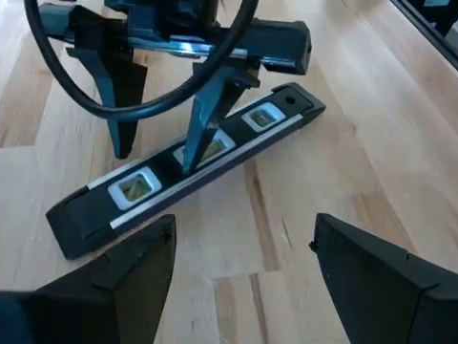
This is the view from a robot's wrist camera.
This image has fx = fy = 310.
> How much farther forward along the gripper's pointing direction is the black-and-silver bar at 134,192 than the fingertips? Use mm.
98
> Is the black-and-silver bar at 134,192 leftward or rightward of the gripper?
left
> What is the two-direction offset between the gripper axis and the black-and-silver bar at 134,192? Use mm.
left 70, down 28
